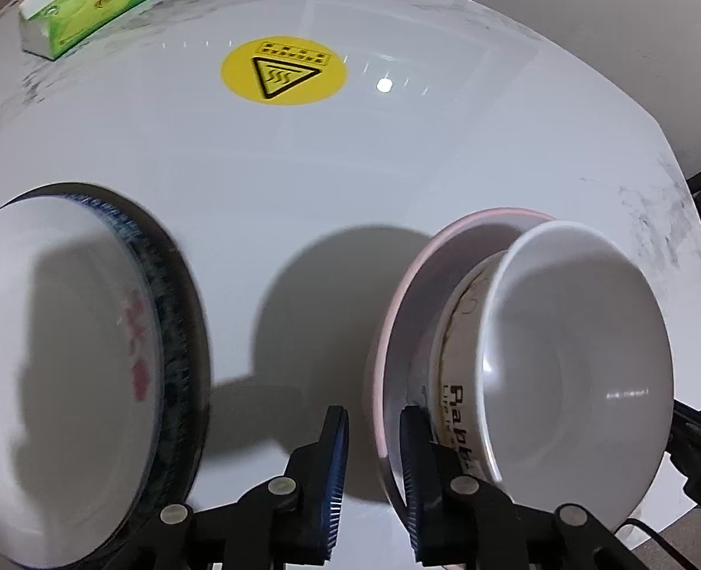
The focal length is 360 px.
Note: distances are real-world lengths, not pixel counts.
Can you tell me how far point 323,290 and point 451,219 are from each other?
0.325 feet

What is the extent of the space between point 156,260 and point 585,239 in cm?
18.0

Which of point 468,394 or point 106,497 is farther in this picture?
point 106,497

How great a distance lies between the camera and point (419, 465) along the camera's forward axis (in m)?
0.08

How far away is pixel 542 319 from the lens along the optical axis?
0.14 meters

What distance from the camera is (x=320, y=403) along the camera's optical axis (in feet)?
0.55

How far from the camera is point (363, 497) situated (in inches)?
6.09

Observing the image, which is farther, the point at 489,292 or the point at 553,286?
the point at 553,286

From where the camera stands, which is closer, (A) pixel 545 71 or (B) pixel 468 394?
(B) pixel 468 394

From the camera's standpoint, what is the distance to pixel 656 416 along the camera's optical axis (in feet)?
0.35

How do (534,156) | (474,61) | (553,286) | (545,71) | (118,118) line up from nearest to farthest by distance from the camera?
(553,286)
(118,118)
(534,156)
(474,61)
(545,71)

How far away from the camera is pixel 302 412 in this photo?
0.16 meters

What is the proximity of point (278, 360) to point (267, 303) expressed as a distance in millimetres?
29

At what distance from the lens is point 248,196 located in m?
0.20

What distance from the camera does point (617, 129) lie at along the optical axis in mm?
378

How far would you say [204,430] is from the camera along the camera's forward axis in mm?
130

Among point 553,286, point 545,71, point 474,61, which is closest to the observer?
point 553,286

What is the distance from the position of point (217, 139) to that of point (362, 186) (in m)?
0.10

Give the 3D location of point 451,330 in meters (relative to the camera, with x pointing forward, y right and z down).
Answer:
(0.101, 0.030, 0.013)

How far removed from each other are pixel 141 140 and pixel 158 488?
0.20 m

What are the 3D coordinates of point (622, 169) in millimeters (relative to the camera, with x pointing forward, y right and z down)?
(335, 330, -156)

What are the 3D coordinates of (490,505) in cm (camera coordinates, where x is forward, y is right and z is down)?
(6.3, 3.0, 4.7)

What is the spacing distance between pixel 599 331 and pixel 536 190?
165 mm
